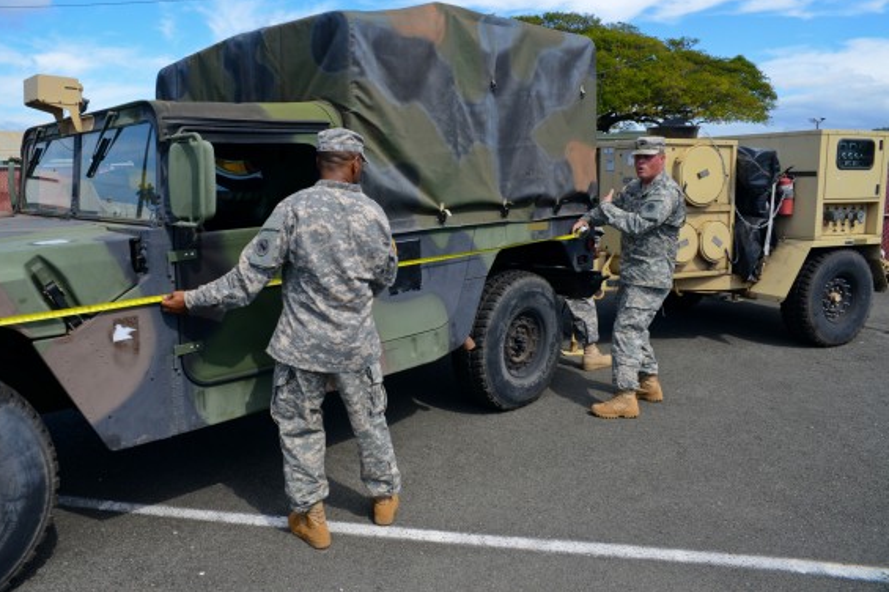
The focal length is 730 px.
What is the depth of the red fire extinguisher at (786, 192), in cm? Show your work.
Edges: (786, 173), (785, 217)
Real span ≈ 38.0 cm
Span in the image = √((786 − 785)² + (217 − 173)²) = 44 px
Distance = focal length × real span ÷ span in the image = 730 × 38.0 ÷ 44 = 630.5 cm
